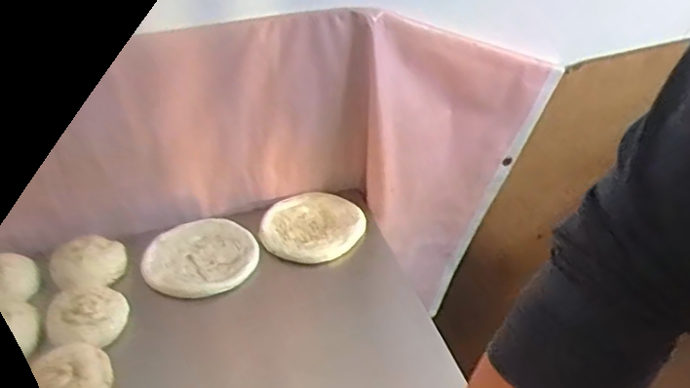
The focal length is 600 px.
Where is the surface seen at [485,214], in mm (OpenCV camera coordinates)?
(215, 32, 923)

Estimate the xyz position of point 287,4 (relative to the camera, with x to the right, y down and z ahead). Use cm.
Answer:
(-6.2, -20.5, 65.3)

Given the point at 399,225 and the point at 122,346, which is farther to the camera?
the point at 399,225

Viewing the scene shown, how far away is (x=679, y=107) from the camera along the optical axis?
0.989ft

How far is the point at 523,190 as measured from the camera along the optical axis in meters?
0.925

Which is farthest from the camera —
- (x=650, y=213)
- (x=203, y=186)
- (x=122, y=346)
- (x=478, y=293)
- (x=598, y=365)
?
(x=478, y=293)

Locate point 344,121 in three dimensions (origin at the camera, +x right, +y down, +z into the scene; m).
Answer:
(-0.001, -0.087, 0.726)

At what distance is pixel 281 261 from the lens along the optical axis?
0.706m

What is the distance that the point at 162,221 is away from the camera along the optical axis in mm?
786

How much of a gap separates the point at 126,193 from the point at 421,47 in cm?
40.1

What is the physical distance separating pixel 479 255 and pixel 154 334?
0.533 metres

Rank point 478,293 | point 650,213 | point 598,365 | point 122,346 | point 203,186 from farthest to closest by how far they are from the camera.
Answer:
1. point 478,293
2. point 203,186
3. point 122,346
4. point 598,365
5. point 650,213

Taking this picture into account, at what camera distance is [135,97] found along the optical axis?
643 mm

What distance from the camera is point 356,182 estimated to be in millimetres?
822

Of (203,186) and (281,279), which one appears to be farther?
(203,186)

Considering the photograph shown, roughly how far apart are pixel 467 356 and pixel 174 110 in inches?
25.11

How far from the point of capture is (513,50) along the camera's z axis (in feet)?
2.556

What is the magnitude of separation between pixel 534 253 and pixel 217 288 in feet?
1.810

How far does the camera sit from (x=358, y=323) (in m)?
0.650

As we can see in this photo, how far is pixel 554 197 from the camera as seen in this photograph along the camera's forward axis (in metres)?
0.958

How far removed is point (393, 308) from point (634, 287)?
13.91 inches

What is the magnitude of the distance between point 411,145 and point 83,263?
16.59 inches

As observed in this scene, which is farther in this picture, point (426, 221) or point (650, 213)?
point (426, 221)
